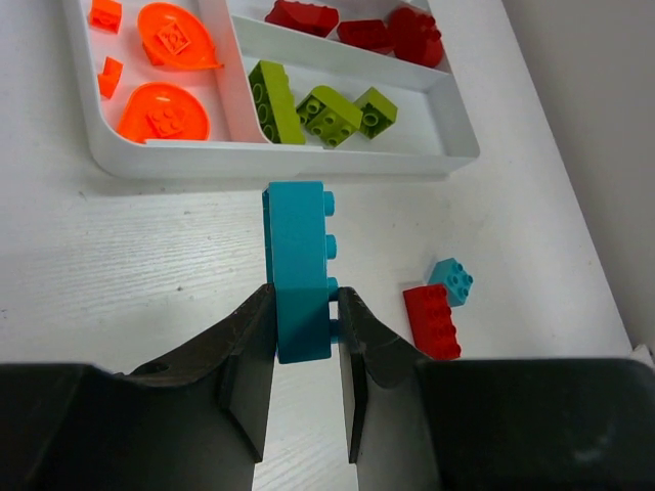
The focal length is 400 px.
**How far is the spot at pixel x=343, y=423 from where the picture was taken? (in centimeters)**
Close to 27 cm.

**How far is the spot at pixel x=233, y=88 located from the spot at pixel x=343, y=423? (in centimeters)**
About 24 cm, straight-line.

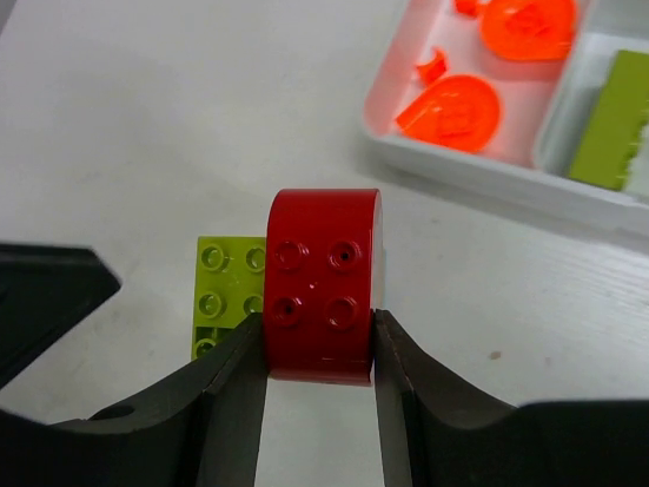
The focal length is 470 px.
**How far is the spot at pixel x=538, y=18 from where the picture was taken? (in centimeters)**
Close to 24 cm.

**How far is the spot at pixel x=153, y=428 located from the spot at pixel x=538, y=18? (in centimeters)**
About 27 cm, straight-line.

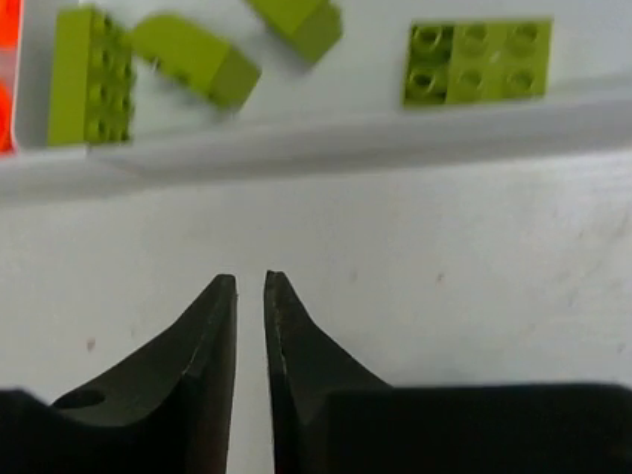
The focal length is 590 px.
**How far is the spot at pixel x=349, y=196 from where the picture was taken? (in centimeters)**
Close to 24 cm.

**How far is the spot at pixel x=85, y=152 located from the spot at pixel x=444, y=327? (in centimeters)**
About 15 cm, straight-line.

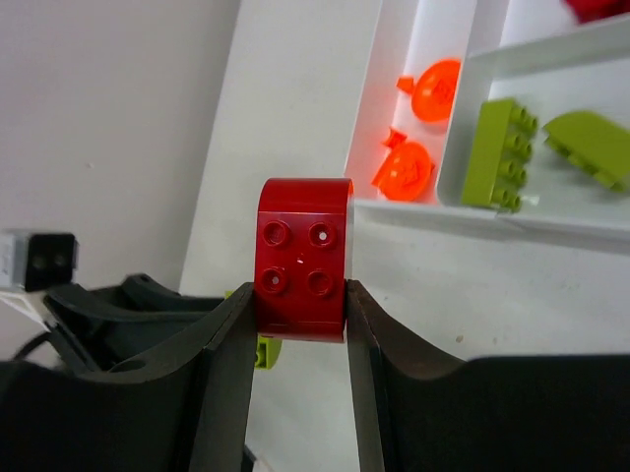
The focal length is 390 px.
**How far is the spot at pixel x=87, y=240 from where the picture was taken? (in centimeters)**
Close to 65 cm.

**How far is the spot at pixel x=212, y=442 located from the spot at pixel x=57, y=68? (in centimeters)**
About 70 cm, straight-line.

